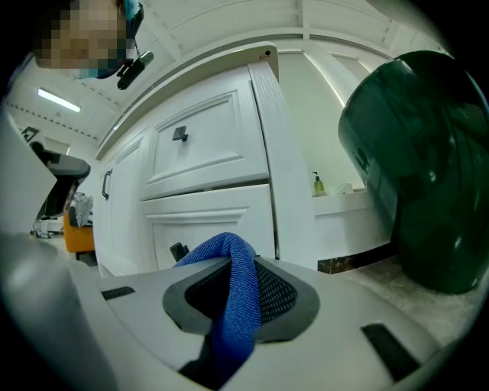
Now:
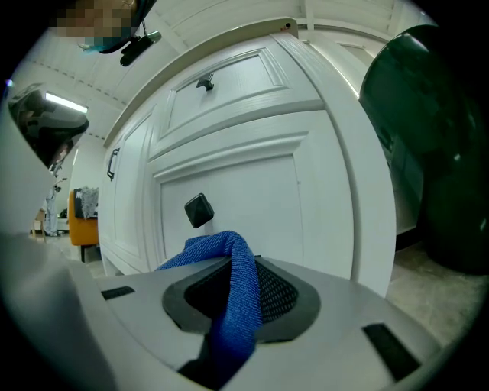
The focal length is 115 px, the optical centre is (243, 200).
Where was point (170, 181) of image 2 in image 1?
[158, 223]
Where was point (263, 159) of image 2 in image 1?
[219, 223]
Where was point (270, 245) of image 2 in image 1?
hidden
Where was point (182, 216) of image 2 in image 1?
[169, 253]
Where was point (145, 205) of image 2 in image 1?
[140, 236]
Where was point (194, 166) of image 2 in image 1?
[174, 218]
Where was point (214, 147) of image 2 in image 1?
[187, 208]
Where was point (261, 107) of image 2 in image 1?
[220, 178]
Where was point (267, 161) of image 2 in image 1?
[221, 225]
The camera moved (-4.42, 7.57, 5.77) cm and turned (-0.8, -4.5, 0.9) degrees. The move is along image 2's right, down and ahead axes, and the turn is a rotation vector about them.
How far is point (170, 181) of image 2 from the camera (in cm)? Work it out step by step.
In image 1: (158, 223)
Lens distortion: too large to triangulate
Depth by eye ≈ 15.7 cm
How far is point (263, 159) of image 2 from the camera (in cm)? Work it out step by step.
In image 1: (219, 223)
Lens distortion: small
Without the rotation = (219, 223) rotated by (0.8, 4.5, -0.9) degrees = (229, 221)
Disparity in y = 221 - 159 = 62 px
Pixels from centre = 221 - 200 = 21 px
Depth = (focal length · move down - pixels from centre · move ahead) / disparity = (115 · 7.57 - 21 · 5.77) / 62 = (870.55 - 121.17) / 62 = 749.38 / 62 = 12.1 cm
